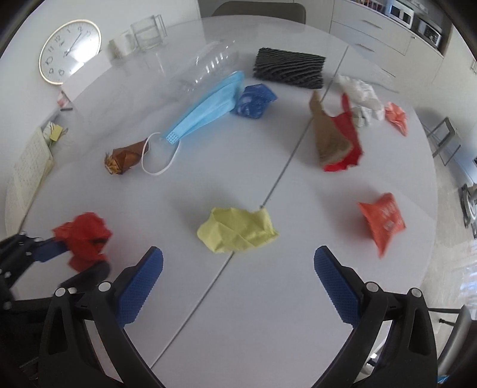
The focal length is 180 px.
closer to camera: the blue face mask at (x=206, y=110) or the crumpled yellow paper at (x=238, y=229)? Answer in JSON. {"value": "crumpled yellow paper"}
Ranking the orange packet at (x=384, y=221) and the brown wrapper at (x=125, y=157) by distance from the camera, which comes out farther? Answer in JSON. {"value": "brown wrapper"}
Grasp planning: width of the crumpled yellow paper at (x=238, y=229), in millimetres? Answer in JSON. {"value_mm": 37}
What's the distance from my viewpoint to the blue wrapper at (x=253, y=99), in millimetres? Answer in JSON. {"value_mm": 201}
